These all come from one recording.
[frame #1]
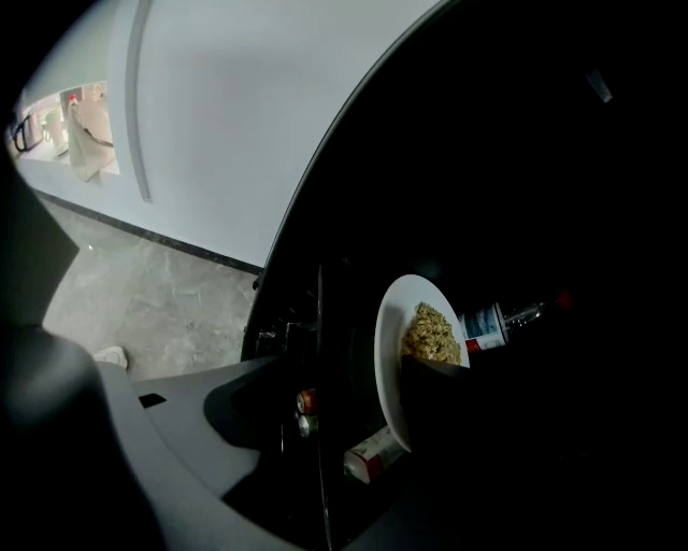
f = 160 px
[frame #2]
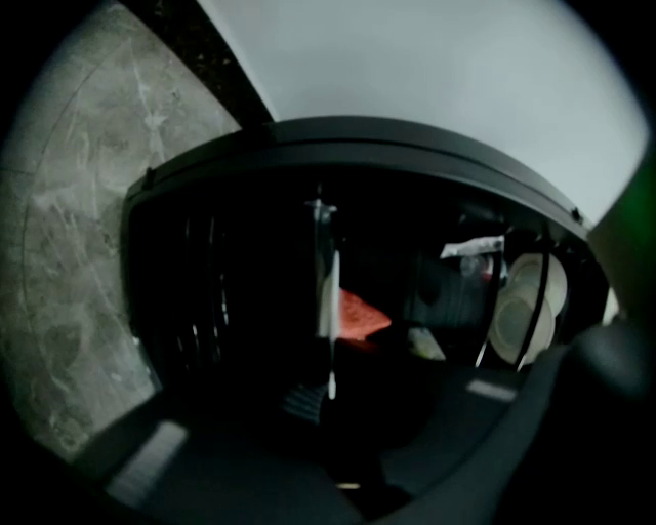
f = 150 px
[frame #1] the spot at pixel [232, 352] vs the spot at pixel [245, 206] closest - the spot at pixel [245, 206]
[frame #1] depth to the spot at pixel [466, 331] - 20 cm
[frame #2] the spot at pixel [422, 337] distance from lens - 32 cm
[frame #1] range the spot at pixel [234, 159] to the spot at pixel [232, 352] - 69 cm
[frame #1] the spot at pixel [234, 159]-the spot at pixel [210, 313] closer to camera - the spot at pixel [234, 159]
